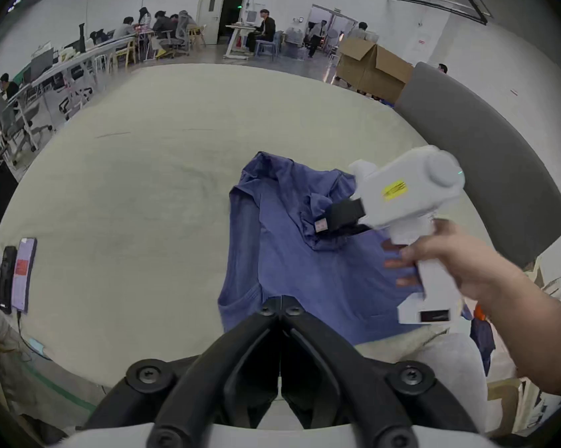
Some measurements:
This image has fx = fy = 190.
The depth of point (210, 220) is 30.5 centimeters.
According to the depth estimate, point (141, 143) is 36.1 centimeters from the camera.
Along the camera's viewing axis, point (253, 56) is 324.2 centimeters out.
